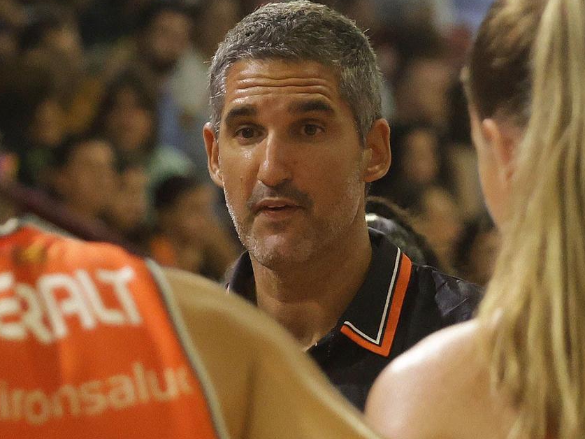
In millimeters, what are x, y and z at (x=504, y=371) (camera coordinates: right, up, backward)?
(222, -159, -3369)

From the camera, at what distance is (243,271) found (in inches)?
214

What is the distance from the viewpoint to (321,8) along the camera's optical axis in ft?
17.7

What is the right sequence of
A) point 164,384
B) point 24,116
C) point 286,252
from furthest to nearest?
1. point 24,116
2. point 286,252
3. point 164,384

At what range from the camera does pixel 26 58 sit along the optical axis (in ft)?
43.6

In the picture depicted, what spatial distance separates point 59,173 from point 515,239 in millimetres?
9501

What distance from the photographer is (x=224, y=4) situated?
16170 mm

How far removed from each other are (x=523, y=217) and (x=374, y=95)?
2039 mm

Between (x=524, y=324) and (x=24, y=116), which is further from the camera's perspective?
(x=24, y=116)

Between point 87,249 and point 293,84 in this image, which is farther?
point 293,84

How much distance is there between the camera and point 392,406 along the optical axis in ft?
11.3

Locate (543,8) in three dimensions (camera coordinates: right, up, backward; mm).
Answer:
(276, 232, -3545)

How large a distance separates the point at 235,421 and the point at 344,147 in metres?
2.19

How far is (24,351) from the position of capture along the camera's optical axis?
2.98 meters

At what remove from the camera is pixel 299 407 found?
3058 mm

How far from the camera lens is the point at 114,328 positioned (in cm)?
304

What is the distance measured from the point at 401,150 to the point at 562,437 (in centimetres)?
1072

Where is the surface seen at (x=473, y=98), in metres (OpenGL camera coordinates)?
(0.21, 0.14, -3.78)

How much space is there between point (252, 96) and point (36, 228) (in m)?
1.98

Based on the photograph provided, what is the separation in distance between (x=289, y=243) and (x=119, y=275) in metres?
2.02

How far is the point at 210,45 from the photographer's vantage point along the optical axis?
1593 cm

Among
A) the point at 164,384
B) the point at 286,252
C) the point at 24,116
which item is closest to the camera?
the point at 164,384

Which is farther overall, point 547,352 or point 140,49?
point 140,49
